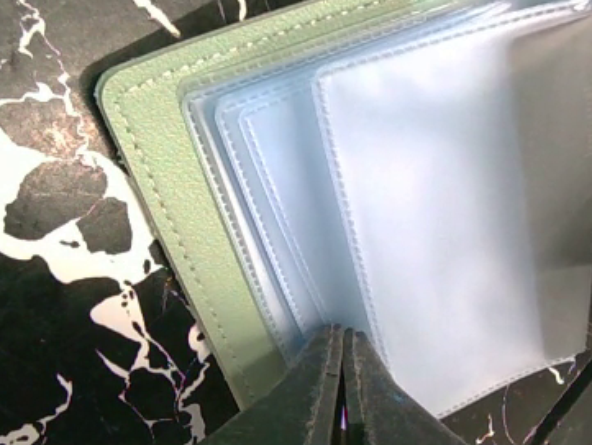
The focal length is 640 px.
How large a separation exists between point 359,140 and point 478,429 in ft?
0.44

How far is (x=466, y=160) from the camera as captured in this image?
0.13 m

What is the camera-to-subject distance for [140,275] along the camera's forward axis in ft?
0.40

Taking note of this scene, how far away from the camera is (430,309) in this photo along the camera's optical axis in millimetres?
146

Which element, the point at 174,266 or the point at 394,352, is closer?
the point at 174,266

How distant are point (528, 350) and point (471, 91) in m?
0.07

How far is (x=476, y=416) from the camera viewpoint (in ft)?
0.70

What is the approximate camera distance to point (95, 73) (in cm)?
10.9

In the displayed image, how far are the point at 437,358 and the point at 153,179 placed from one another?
0.08 m

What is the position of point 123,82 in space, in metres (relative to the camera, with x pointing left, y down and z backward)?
(0.028, -0.023, -0.110)

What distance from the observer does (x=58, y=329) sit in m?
0.12

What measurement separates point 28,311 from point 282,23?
67 millimetres

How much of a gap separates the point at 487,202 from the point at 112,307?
0.08m

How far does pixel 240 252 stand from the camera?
0.423 feet

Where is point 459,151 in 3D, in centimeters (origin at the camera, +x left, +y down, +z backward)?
(-3.4, -1.4, -13.1)

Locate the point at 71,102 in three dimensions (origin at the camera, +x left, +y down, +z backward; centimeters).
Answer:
(3.6, -1.9, -10.8)

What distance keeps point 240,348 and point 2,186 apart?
0.188ft

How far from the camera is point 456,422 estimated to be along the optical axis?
8.07 inches

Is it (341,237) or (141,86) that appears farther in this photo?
(341,237)

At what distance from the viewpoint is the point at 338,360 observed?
11.7 centimetres
